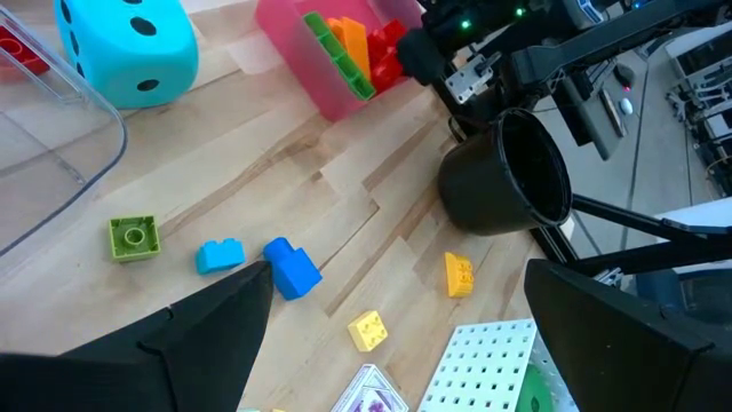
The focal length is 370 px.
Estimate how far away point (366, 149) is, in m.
0.504
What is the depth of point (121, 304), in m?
0.286
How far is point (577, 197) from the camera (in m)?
0.624
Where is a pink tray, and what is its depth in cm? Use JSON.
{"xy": [305, 50], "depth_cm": 43.2}
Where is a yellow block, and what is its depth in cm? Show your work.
Location: (367, 330)
Endpoints: (359, 316), (375, 345)
Size in pixels = √((375 − 359)² + (345 − 316)²) = 33 px
Real size ≈ 3.5 cm
Depth = focal length × real size ÷ size in pixels = 370 × 3.5 ÷ 33 = 39.2 cm
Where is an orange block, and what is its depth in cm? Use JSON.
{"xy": [355, 29], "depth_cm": 51.5}
